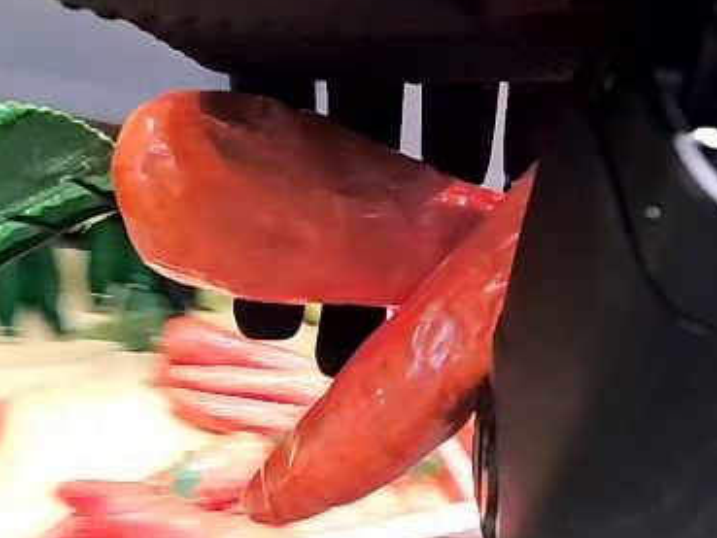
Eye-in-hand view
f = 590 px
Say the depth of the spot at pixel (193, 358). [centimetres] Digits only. 42.9
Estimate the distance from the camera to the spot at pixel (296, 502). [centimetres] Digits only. 12.9
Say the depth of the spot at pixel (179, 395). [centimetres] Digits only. 40.7
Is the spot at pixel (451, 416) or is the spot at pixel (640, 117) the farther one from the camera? spot at pixel (451, 416)
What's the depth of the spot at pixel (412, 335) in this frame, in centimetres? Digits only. 9.4
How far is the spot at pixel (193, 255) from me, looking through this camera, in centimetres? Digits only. 10.1
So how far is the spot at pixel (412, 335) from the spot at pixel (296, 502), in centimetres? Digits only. 5.6
